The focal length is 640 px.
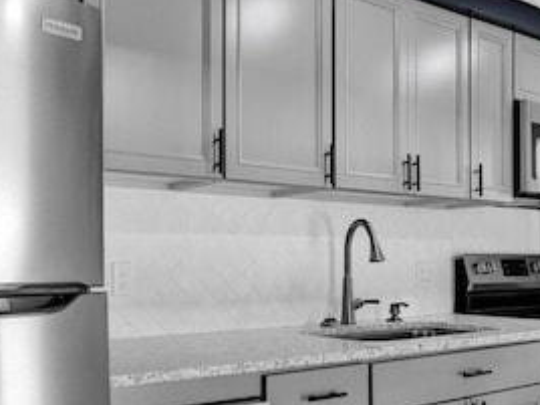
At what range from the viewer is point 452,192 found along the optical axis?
278 cm

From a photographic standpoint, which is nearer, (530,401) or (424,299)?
(530,401)

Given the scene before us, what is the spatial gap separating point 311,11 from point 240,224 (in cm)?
78

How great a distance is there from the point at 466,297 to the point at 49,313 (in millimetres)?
2467

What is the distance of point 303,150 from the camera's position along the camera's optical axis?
7.33ft

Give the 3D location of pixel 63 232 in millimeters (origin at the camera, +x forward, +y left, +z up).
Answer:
(1132, 381, -56)

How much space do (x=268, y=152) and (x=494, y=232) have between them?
1.80 m

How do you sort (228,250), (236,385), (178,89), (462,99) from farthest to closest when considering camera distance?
(462,99), (228,250), (178,89), (236,385)

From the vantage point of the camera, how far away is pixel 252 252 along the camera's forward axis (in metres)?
2.43

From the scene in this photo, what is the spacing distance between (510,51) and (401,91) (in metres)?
0.80

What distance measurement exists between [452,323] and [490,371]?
1.60ft

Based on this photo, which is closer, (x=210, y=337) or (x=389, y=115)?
(x=210, y=337)

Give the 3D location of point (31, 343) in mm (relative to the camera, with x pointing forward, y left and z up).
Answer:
(1052, 417, -246)

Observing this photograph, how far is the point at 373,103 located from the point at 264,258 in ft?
2.30

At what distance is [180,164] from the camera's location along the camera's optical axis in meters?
1.89

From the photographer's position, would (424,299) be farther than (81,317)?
Yes

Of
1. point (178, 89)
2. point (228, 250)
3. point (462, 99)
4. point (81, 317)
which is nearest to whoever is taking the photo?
point (81, 317)

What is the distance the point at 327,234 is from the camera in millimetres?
2696

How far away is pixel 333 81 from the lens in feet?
7.72

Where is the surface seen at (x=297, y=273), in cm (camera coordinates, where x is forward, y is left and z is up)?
(256, -10, -29)

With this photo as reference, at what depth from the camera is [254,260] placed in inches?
95.6

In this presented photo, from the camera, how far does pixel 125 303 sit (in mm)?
2040

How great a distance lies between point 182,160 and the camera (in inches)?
74.6
